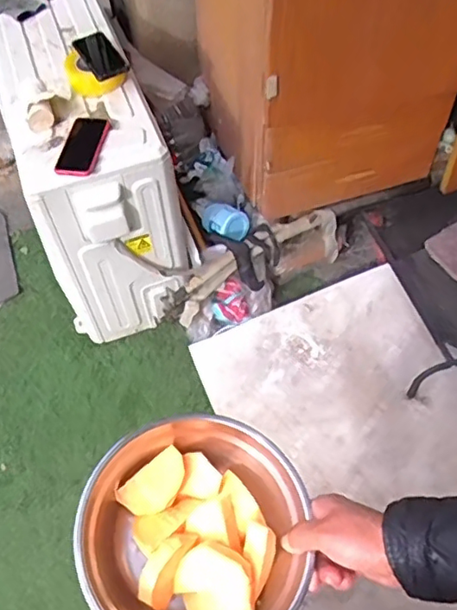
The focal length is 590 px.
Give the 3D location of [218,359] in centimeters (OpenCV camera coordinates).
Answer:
(-2.7, 15.2, 165.1)

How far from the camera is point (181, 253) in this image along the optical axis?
1.526 metres

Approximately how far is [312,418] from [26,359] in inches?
32.48

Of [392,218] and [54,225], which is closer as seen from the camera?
[54,225]

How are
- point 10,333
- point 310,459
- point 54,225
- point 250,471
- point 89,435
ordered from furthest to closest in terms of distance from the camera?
point 10,333 > point 89,435 > point 310,459 > point 54,225 > point 250,471

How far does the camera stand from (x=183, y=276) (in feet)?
5.103

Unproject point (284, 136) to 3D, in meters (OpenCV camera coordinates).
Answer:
(0.140, -0.420, 1.473)

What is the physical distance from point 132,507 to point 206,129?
1515 millimetres

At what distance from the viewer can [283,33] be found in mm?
1288

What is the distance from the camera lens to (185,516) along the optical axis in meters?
0.558

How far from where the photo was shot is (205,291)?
5.299 feet

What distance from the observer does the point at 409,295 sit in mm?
1608

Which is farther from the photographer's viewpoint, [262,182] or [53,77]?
[262,182]

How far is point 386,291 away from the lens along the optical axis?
167.2cm

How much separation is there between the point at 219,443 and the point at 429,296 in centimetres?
114.1

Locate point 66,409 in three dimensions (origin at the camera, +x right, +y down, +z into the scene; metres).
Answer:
(-0.441, 0.285, 1.577)

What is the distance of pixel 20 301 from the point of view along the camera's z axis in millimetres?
1796

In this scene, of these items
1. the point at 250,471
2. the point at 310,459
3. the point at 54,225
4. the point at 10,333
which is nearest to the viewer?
the point at 250,471

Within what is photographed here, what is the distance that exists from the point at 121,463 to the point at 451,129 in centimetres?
152.0

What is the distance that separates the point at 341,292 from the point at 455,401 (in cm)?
42.8

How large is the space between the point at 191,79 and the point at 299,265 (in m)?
0.670

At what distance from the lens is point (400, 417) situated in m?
1.519

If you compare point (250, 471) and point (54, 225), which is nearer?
point (250, 471)
